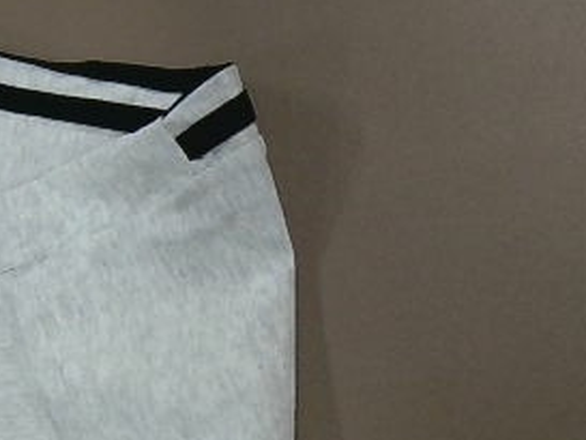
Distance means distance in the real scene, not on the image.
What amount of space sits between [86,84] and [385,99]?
0.129 metres

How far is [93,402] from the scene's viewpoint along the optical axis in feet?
1.233

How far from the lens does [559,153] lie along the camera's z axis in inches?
14.23

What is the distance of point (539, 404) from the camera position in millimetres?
336

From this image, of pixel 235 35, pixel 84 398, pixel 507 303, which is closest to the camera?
pixel 507 303

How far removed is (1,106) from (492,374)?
0.785 feet

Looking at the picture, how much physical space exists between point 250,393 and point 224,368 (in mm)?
15

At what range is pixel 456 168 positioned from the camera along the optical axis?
0.372 meters

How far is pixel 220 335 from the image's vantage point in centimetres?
36.9

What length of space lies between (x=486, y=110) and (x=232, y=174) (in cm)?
9.9

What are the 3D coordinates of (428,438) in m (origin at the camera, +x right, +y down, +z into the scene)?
(0.048, 0.077, 0.343)

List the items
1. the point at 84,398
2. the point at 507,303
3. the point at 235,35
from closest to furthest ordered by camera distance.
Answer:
1. the point at 507,303
2. the point at 84,398
3. the point at 235,35

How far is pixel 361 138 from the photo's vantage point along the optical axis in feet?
1.271

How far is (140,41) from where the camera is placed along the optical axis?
43.3cm

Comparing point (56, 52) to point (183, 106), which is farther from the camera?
point (56, 52)

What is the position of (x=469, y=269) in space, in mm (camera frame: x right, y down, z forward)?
(64, 18, 358)

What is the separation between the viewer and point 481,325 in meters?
0.350

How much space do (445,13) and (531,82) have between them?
4.6cm

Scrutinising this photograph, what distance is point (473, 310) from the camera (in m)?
0.353

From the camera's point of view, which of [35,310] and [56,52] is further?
[56,52]

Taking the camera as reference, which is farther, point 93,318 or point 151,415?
point 93,318

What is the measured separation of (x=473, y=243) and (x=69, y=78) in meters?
0.189

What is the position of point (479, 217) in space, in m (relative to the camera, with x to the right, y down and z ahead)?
(0.069, -0.001, 0.363)
